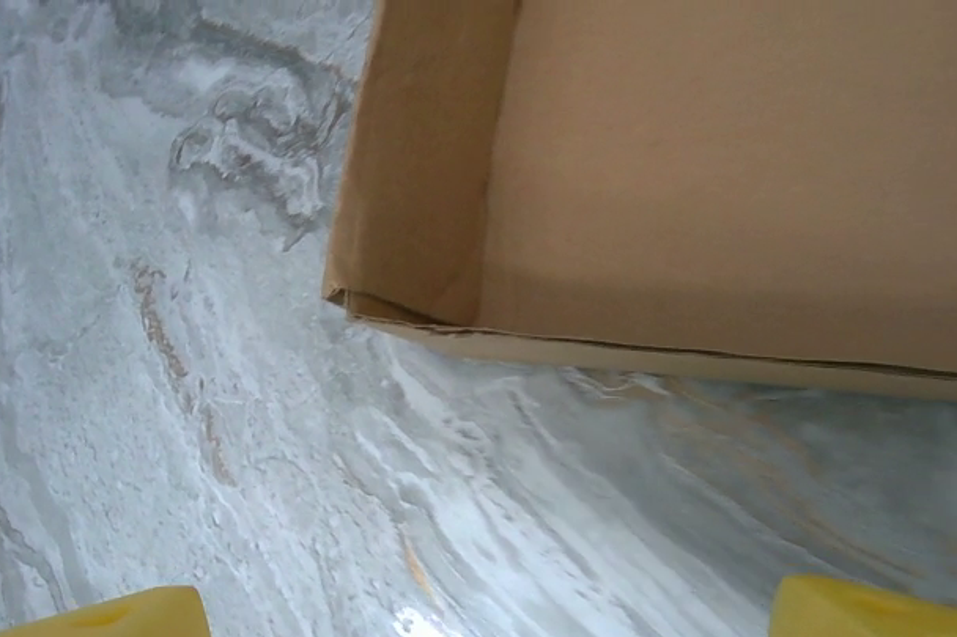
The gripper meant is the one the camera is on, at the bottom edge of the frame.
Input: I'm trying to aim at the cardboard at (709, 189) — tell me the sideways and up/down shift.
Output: Right by 5.9 cm; up by 4.8 cm.
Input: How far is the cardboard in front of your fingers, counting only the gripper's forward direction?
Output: 9.7 cm.
